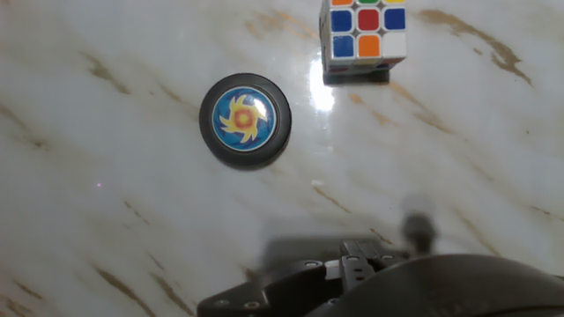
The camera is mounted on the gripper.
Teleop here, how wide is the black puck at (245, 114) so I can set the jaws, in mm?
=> 72 mm.
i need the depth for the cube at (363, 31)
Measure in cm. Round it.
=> 28 cm.
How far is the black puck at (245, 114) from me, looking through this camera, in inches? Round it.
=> 12 in.
